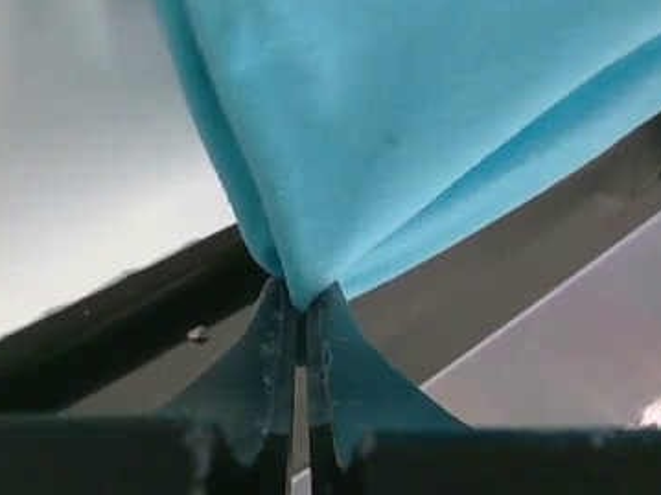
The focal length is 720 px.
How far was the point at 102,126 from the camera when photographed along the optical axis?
16.6 centimetres

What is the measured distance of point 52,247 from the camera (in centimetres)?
17.8

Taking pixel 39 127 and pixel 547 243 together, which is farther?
pixel 547 243

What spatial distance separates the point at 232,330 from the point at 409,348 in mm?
113

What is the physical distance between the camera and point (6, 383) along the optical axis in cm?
19.6

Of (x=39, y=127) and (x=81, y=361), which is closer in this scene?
(x=39, y=127)

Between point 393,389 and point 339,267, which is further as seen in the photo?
point 339,267

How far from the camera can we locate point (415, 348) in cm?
33.3

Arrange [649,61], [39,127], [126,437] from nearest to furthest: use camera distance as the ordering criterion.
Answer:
[126,437] < [39,127] < [649,61]

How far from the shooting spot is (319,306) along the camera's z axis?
12.3 centimetres

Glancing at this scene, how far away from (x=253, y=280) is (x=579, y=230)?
211 mm

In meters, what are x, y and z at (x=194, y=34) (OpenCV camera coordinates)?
(-0.027, -0.042, 0.137)

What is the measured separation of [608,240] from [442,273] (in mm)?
151

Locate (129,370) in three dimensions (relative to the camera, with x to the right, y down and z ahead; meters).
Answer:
(-0.062, 0.037, 0.221)

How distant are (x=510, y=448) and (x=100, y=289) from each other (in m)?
0.178

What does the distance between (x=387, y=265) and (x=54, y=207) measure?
0.081 metres

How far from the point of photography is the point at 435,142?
0.157 metres

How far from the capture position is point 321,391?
0.289ft

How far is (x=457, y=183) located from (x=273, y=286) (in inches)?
2.27

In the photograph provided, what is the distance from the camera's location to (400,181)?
5.88 inches

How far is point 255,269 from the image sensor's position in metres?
0.235

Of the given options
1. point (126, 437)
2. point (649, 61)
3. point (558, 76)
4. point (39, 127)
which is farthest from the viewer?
point (649, 61)

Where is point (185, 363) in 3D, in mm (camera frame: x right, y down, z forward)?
(-48, 37, 235)
